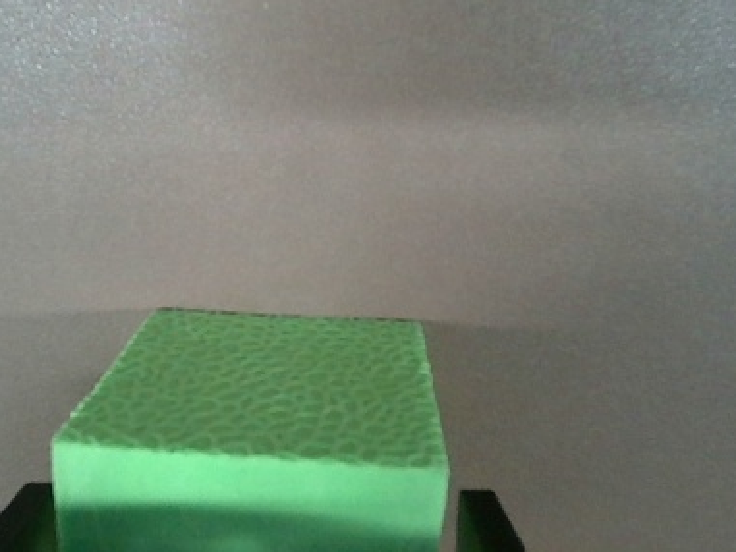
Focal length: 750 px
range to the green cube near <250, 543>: 11.8 centimetres
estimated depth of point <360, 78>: 15.5 centimetres
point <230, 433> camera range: 12.0 centimetres
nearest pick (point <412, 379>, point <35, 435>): point <412, 379>
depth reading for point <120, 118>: 15.6 centimetres
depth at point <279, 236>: 16.5 centimetres
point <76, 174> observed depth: 15.9 centimetres
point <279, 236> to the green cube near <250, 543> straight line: 7.0 centimetres
